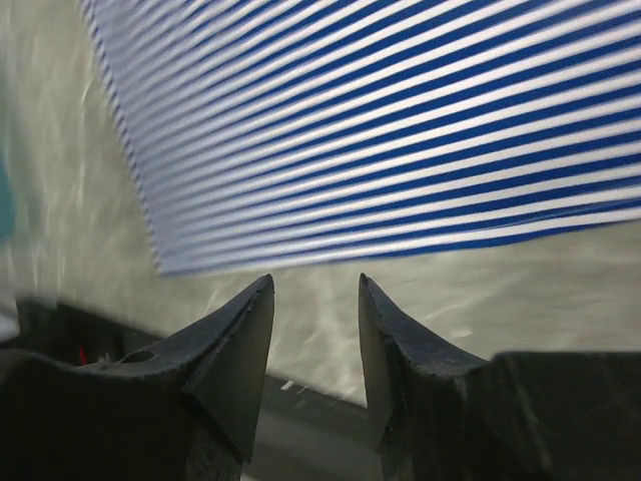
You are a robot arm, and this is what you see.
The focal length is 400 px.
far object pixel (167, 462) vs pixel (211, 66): pixel (211, 66)
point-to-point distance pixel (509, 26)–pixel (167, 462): 210 millimeters
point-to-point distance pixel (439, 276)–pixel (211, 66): 204 millimeters
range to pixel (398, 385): 63 millimeters
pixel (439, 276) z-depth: 228 millimeters
